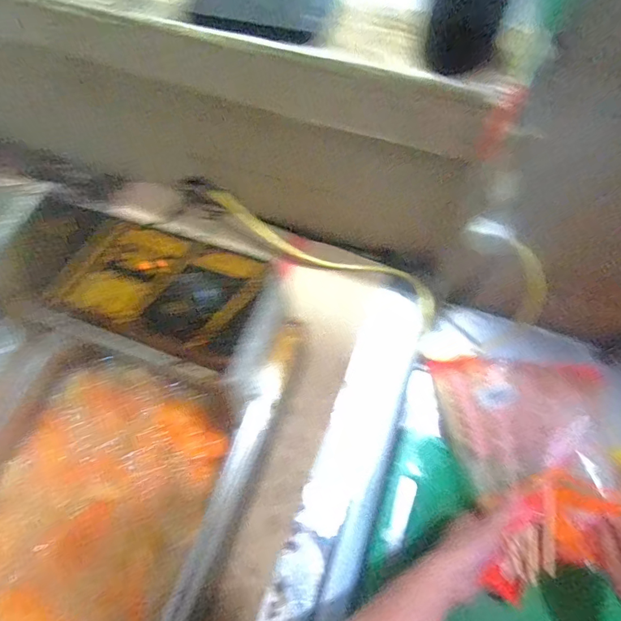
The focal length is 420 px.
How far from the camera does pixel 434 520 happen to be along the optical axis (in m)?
0.622

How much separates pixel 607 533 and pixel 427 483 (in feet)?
0.742

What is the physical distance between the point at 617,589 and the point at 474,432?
23.3cm

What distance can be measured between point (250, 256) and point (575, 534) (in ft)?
1.745

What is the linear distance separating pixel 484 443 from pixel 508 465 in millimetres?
44

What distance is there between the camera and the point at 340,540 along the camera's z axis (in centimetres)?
56.8

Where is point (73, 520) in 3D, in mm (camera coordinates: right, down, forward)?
(-260, 230, 456)

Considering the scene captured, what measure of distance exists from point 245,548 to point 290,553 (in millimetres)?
61

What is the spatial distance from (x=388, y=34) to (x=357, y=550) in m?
0.637

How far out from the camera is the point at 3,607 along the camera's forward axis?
425 mm

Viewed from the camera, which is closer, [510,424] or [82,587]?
[82,587]

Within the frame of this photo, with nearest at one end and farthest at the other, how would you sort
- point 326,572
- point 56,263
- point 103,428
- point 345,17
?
point 56,263 → point 345,17 → point 103,428 → point 326,572

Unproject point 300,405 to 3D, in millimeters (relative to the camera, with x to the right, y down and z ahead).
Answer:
(-15, 138, 604)

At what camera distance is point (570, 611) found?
1.870 ft

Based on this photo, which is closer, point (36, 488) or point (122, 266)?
point (122, 266)

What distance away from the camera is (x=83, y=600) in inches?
16.83

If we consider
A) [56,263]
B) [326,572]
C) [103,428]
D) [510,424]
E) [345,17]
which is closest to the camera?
[56,263]

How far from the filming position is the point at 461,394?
662 millimetres

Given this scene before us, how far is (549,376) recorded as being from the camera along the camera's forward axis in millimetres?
647

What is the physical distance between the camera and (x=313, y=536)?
0.559 m

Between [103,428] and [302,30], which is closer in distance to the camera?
[302,30]

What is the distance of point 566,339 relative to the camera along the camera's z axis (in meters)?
0.723

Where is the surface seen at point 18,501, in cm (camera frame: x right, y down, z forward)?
(-32.5, 21.3, 46.4)
